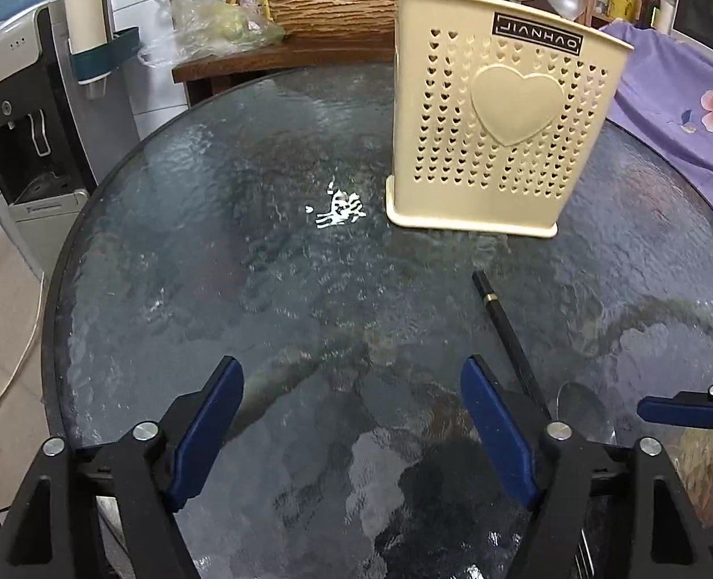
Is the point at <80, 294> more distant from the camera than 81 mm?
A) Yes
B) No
A
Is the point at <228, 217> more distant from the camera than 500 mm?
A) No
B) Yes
A
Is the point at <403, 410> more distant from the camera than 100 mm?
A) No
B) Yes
B
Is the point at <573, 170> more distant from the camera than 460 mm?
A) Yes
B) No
B
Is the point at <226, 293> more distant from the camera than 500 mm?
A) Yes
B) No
B
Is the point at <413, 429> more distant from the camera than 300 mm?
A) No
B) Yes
A
